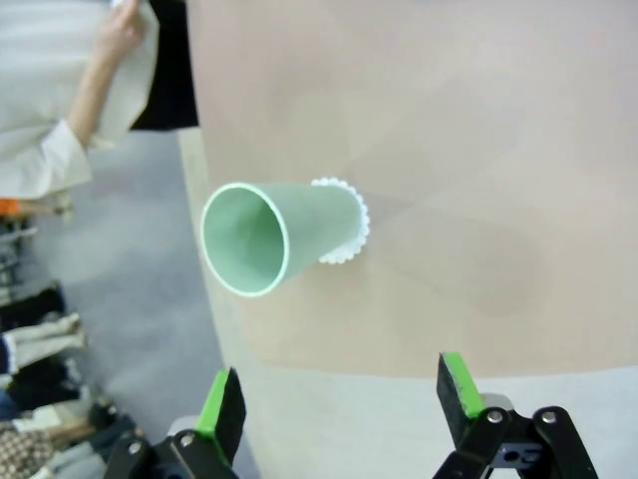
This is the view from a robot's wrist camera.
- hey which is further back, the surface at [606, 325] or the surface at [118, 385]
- the surface at [118, 385]
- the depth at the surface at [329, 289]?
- 43.2 cm
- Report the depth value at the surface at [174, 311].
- 198.7 cm
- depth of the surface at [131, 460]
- 7.4 cm
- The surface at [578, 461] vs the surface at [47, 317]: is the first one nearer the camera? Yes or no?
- yes
